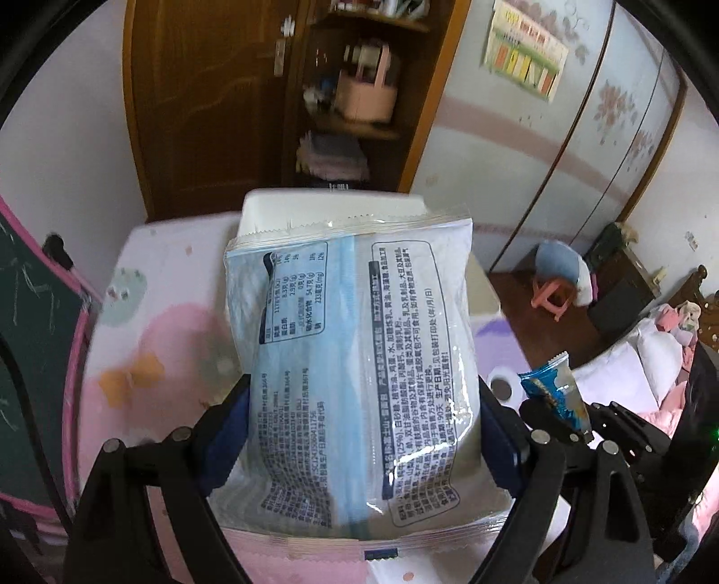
Between the spot at (151,261) and the spot at (561,287), which is nearer the lens?
the spot at (151,261)
How much greater is the camera distance to the spot at (159,216) than to the spot at (331,106)? Round it.
39 cm
Quick check: how far is the spot at (190,473) from the spot at (331,106)? Round it.
122 cm
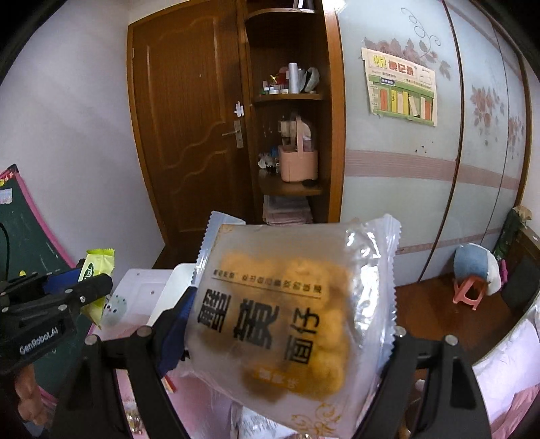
Between the spot at (294,214) and the spot at (361,187), which is nearer the lens?
the spot at (361,187)
How much greater is the camera distance to the spot at (139,233) than to the spot at (346,196)? Round it.
46 cm
Quick check: how far is the spot at (346,196) from the spot at (294,214)? Round it.
39 cm
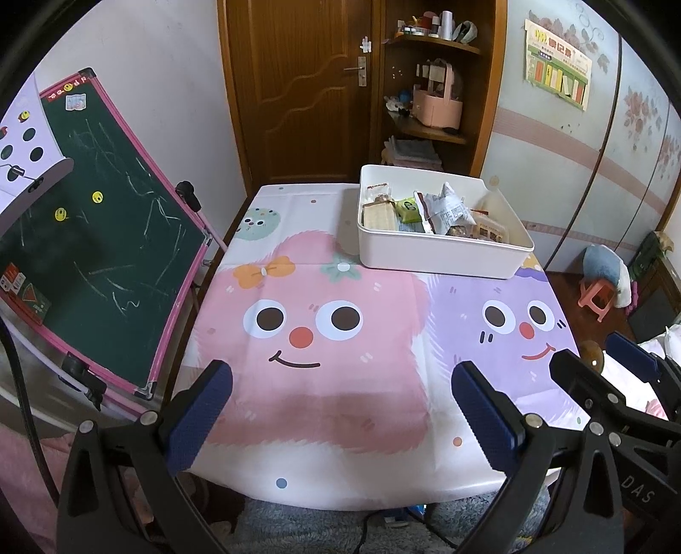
Between the spot at (358,423) and the spot at (425,87), which is nearer the lens?
the spot at (358,423)
How much greater is the camera distance to the spot at (223,237) than to the spot at (219,351)? Round it.
108 cm
Quick check: how far is the spot at (405,118) from the spot at (383,418)? Round it.
123 cm
